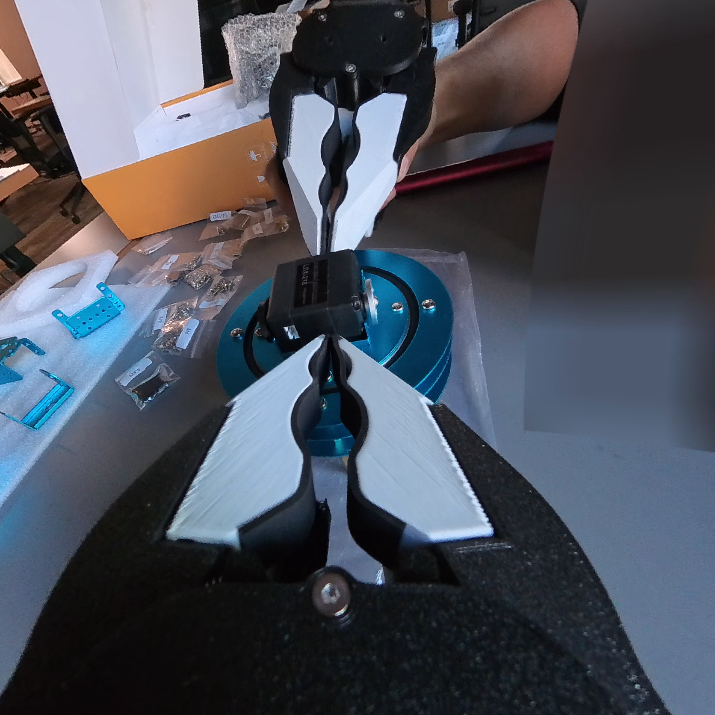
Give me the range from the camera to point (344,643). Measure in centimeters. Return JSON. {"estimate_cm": 4.5}
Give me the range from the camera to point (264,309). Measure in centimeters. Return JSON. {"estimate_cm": 16.5}
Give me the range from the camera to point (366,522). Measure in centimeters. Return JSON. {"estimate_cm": 7.1}
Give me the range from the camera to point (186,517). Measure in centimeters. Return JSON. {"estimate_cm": 6.3}
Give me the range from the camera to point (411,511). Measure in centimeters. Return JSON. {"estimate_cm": 6.8}
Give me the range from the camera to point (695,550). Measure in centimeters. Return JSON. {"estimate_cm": 15.0}
